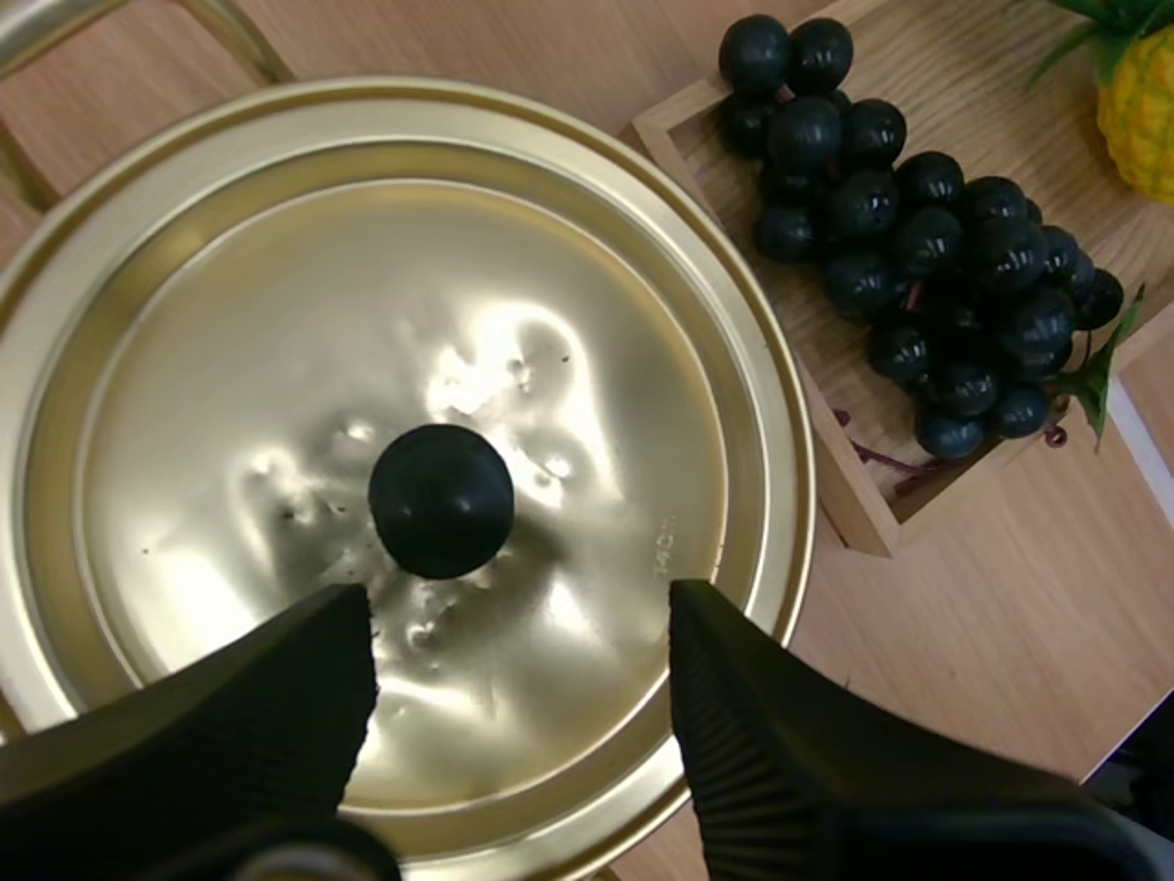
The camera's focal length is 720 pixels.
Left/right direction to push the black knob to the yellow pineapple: right.
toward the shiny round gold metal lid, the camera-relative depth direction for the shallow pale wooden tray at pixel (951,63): closer
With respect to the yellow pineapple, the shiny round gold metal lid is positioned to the left in the frame.
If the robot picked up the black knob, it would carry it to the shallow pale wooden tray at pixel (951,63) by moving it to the right in the frame.
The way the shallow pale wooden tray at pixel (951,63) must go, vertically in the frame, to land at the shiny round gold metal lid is down.
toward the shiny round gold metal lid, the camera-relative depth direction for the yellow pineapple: closer
